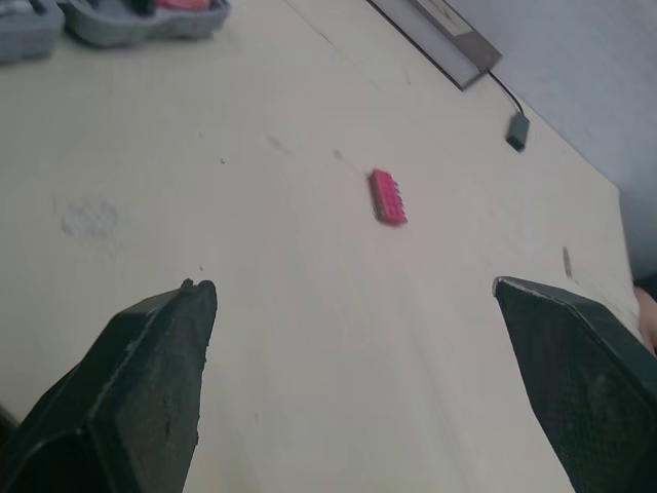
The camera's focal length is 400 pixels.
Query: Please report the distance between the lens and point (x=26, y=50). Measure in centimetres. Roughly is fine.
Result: 19 cm
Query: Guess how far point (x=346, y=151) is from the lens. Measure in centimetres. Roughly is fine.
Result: 29 cm
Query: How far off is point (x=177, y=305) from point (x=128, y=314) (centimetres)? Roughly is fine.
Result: 1 cm
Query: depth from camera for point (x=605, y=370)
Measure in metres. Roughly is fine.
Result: 0.06 m
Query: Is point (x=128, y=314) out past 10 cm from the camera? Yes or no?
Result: no
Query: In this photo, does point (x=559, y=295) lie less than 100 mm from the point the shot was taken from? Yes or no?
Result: yes
